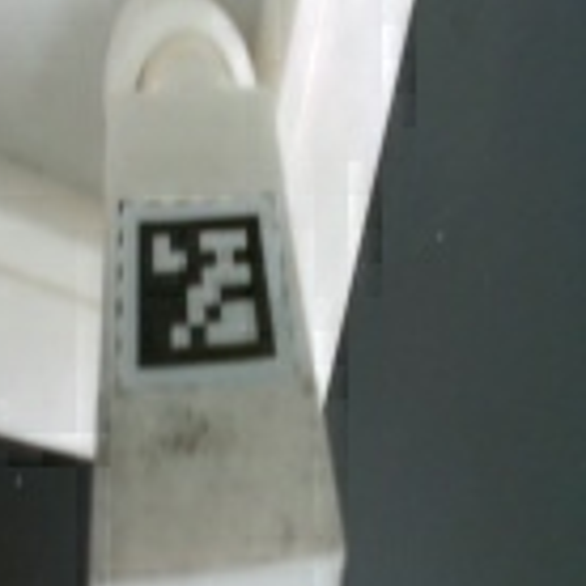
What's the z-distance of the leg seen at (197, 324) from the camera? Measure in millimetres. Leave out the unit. 97
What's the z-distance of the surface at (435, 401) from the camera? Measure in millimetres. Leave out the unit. 216
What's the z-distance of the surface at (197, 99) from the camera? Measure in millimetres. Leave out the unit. 124
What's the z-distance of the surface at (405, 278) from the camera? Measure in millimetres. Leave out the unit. 204
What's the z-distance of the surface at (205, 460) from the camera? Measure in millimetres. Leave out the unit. 85
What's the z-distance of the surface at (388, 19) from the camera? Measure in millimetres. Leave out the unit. 154
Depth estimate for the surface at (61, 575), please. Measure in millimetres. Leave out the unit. 187
